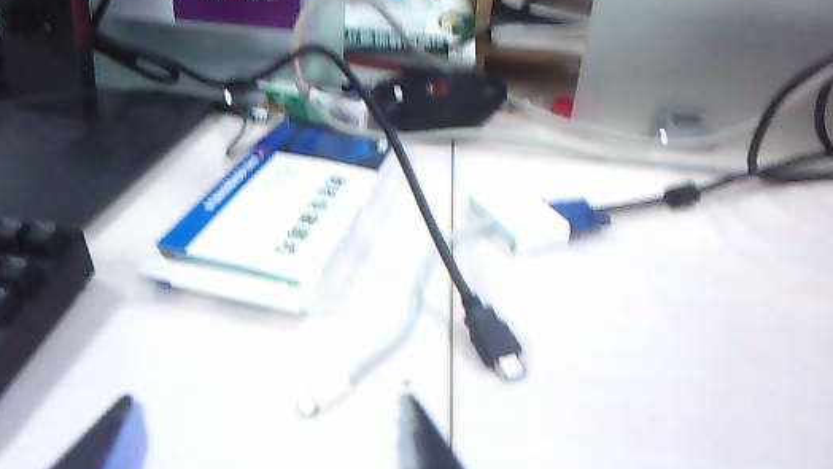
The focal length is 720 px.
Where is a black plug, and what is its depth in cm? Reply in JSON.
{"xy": [492, 336], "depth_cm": 36.8}
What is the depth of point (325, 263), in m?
0.410
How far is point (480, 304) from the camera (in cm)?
38.2
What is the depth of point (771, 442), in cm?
32.2
